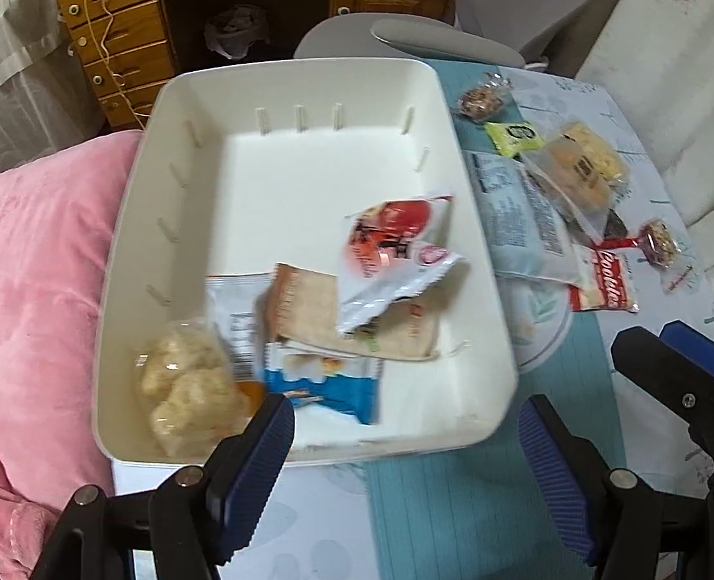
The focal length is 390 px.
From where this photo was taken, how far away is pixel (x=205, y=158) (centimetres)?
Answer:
roughly 35.3 centimetres
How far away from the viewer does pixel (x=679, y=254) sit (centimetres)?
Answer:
roughly 34.9 centimetres
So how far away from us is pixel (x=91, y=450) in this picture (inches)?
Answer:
roughly 14.7 inches
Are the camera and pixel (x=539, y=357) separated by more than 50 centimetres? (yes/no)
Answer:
no
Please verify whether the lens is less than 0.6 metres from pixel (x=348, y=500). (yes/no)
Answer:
yes
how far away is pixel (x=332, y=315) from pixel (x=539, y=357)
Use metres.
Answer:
roughly 0.174 metres
